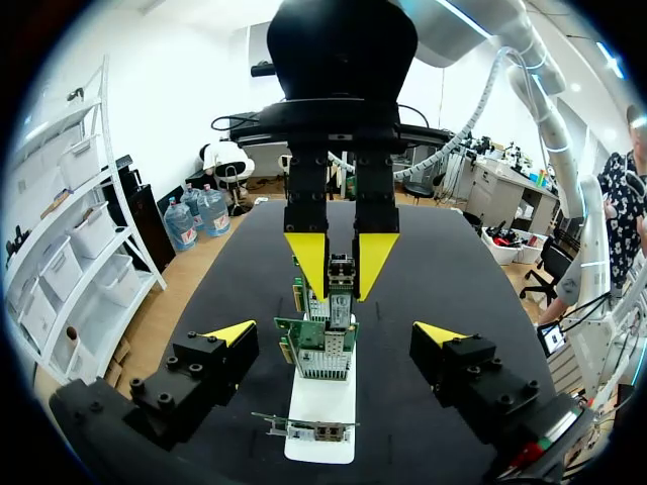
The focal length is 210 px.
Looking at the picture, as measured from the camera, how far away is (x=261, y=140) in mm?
119

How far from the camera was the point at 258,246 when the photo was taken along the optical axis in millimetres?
476

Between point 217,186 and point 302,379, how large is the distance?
2238mm

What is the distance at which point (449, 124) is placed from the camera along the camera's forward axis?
2336 mm

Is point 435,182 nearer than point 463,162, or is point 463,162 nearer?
point 435,182

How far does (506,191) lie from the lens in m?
1.386

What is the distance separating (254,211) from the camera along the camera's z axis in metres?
0.612

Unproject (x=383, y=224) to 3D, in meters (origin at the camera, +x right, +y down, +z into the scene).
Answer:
(0.030, -0.013, 0.123)

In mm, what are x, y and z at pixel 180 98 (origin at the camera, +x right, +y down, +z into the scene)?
(-1724, -1676, 1470)

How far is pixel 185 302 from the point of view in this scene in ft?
3.842

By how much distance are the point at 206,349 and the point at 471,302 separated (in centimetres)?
42.3

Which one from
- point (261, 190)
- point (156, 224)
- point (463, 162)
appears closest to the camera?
point (156, 224)

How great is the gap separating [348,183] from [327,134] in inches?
87.87

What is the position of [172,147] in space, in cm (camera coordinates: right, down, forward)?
(-174.2, -108.4, 161.6)

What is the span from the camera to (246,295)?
1.170 ft

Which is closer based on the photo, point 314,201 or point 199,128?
point 314,201

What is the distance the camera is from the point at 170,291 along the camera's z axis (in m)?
1.229

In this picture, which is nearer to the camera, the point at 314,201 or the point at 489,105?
the point at 314,201

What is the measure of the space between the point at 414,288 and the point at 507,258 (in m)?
1.791

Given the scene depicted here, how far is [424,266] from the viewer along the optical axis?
424 millimetres

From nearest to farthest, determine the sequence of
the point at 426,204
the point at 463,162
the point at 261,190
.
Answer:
the point at 463,162
the point at 426,204
the point at 261,190

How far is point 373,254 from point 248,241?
43.2 cm

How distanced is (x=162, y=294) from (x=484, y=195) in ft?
9.369
